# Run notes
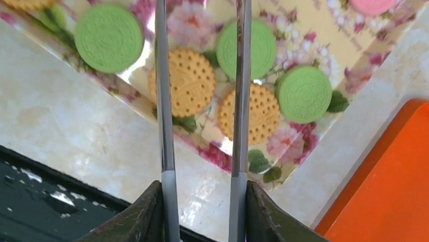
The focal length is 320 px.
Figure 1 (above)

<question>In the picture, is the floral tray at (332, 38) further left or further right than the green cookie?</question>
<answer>right</answer>
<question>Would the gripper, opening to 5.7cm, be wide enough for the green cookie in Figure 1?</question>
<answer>Yes.</answer>
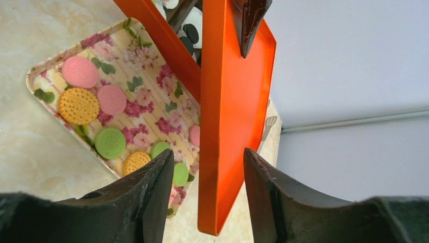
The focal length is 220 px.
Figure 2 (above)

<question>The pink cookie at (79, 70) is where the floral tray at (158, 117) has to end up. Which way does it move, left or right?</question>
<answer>left</answer>
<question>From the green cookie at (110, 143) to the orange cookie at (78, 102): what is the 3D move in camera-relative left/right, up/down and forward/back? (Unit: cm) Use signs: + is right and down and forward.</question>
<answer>-2.8, -5.4, -2.9</answer>
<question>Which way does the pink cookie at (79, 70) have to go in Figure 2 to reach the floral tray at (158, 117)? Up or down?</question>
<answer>down</answer>
